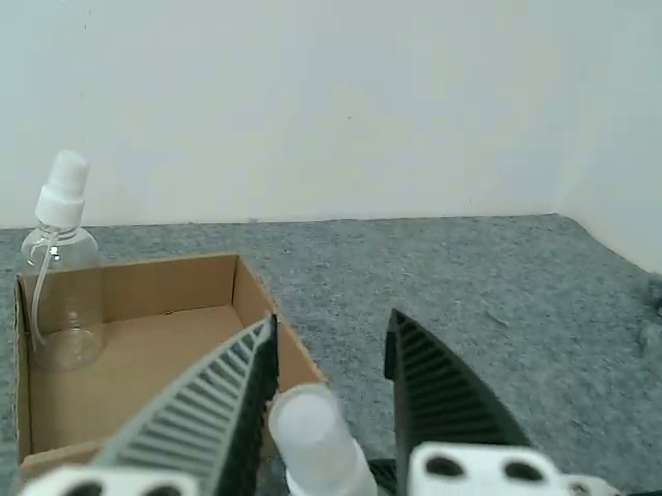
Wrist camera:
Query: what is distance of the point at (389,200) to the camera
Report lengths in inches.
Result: 23.2 in
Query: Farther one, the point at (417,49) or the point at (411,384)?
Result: the point at (417,49)
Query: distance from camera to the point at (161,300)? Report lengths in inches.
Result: 14.5 in
